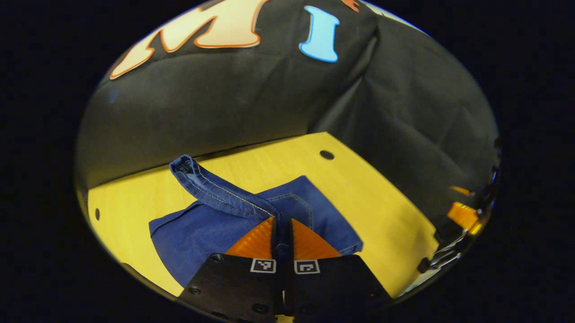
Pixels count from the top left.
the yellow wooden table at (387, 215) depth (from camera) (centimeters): 29.5
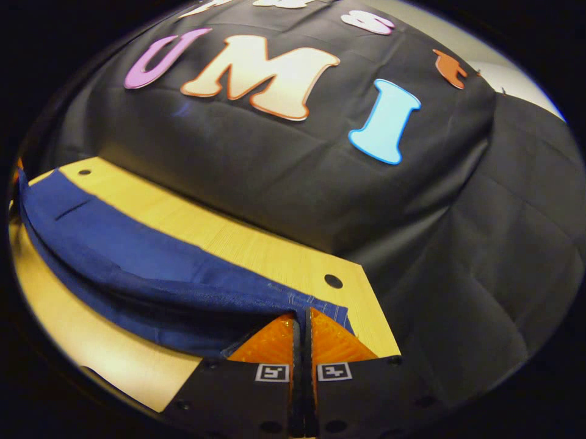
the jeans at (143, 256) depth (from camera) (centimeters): 23.7
